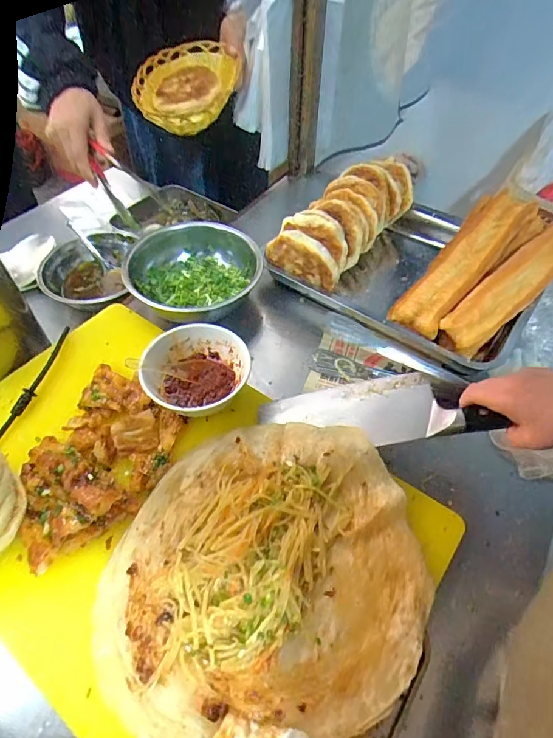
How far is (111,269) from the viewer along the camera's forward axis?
0.843m

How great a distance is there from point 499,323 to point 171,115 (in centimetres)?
57.1

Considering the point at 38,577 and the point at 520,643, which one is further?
the point at 38,577

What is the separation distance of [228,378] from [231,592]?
24.4 cm

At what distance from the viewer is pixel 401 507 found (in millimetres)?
457

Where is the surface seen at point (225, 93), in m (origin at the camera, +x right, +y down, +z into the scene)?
(-0.078, -0.416, 0.676)

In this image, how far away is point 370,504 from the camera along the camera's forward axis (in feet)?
1.528

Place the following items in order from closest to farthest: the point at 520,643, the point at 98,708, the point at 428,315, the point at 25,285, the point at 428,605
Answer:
the point at 520,643 < the point at 98,708 < the point at 428,605 < the point at 428,315 < the point at 25,285

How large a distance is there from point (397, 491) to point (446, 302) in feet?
0.904

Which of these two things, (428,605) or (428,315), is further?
(428,315)

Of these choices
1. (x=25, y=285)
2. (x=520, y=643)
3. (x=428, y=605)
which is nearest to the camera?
(x=520, y=643)

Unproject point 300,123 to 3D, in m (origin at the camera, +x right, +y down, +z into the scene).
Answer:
(0.045, -0.458, 0.835)

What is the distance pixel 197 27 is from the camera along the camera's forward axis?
2.494 feet

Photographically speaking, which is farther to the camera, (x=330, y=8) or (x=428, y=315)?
(x=330, y=8)

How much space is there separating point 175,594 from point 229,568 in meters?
0.053

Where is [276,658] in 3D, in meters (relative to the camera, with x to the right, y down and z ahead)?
(0.000, 0.246, 0.380)

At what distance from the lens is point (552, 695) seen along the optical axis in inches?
9.39

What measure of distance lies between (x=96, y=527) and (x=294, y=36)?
747mm

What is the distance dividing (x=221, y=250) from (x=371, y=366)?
0.296m

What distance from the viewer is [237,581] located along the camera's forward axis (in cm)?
42.0

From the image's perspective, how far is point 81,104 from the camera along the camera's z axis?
1.910 ft

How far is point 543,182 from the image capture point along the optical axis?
1217 mm

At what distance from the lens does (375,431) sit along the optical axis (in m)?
0.487
